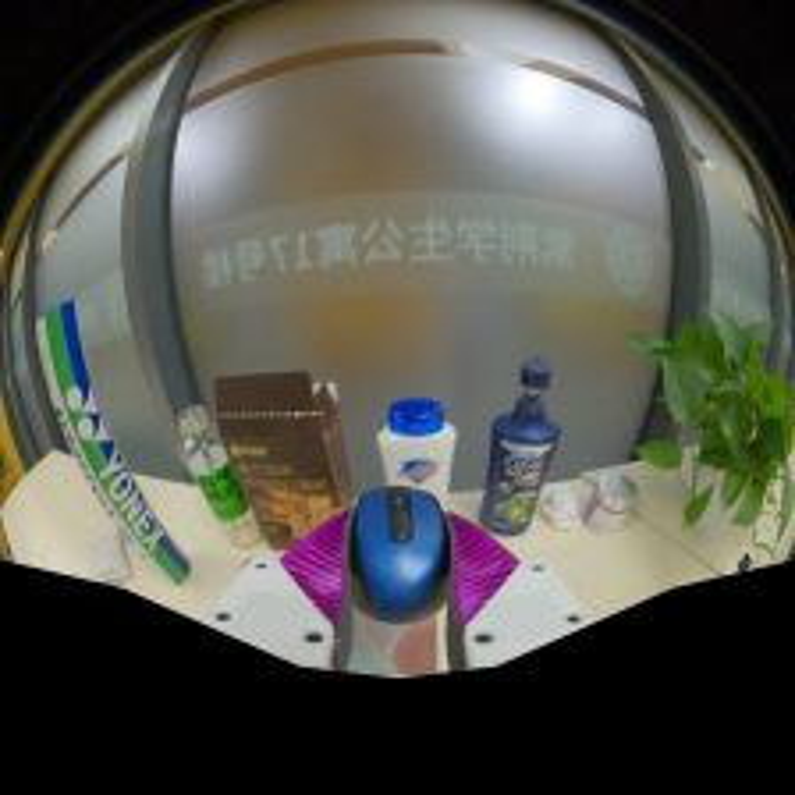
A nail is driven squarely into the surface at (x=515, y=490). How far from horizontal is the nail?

Approximately 0°.

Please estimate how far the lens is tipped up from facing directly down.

Approximately 64°.

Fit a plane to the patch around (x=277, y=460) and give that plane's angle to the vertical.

Approximately 0°.

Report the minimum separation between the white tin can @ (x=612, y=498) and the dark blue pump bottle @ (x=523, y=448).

Approximately 9.2 cm.

